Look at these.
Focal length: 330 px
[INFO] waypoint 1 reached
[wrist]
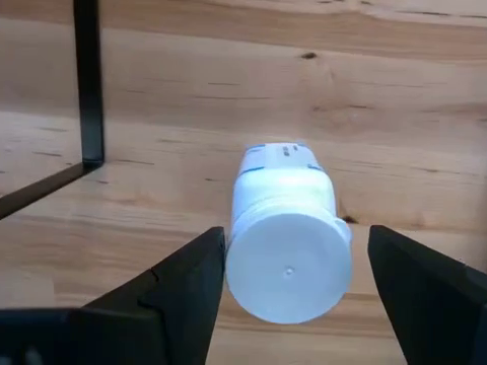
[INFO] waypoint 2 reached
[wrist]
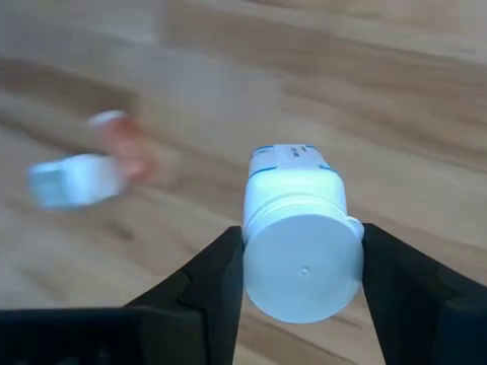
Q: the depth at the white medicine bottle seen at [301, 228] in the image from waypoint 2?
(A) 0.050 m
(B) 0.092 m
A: B
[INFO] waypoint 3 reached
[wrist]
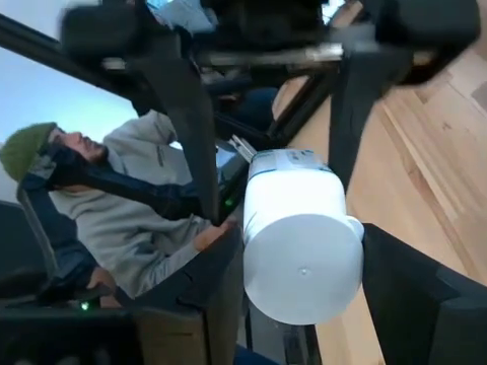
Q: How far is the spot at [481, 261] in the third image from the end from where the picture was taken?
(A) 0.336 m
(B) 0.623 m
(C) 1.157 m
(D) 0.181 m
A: D
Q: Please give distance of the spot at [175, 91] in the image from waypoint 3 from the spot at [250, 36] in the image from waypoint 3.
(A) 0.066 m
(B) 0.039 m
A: B
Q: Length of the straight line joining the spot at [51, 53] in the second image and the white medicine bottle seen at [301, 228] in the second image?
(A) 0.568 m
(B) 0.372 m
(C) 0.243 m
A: B
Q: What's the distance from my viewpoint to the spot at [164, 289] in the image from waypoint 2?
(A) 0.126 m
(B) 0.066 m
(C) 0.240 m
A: B
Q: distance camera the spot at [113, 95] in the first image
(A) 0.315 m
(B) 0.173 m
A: B
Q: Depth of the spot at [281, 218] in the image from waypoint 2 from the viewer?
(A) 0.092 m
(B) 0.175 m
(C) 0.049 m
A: A
